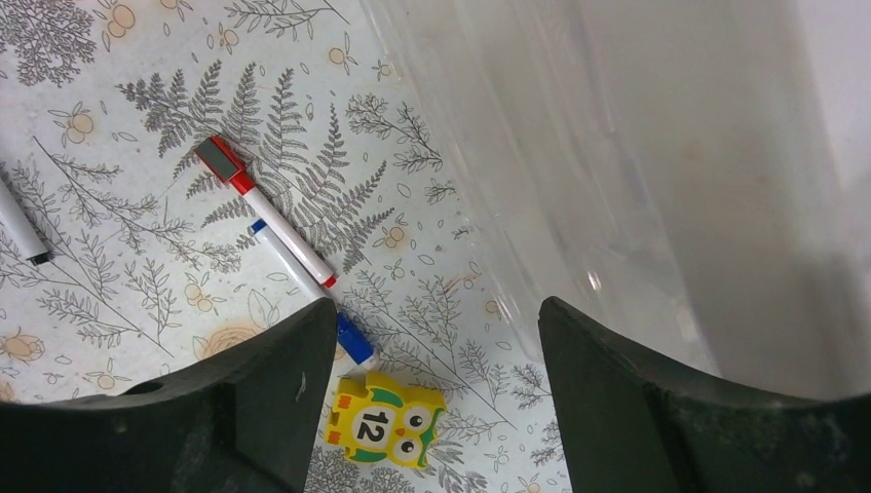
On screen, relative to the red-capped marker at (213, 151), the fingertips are lower.
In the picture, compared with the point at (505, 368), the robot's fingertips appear higher.
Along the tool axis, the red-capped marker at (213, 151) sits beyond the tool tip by 111mm.
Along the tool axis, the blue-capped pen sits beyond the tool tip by 46mm.
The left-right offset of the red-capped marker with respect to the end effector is 120mm to the left.
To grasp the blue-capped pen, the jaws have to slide left.
